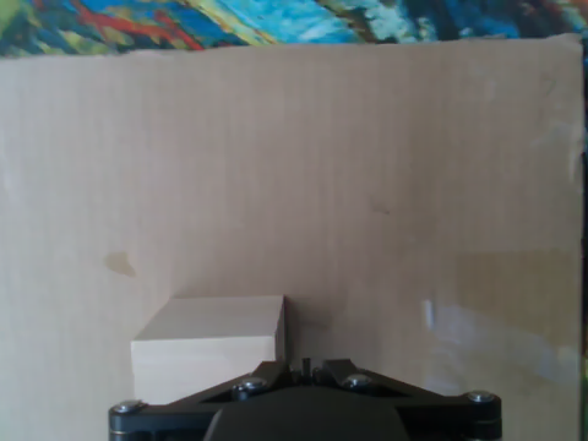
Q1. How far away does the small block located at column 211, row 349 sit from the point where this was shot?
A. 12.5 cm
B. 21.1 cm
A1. B. 21.1 cm

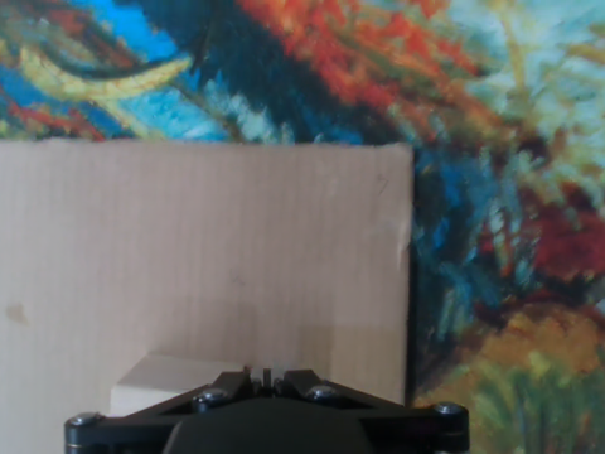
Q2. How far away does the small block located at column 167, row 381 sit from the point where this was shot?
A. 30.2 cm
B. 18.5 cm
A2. A. 30.2 cm

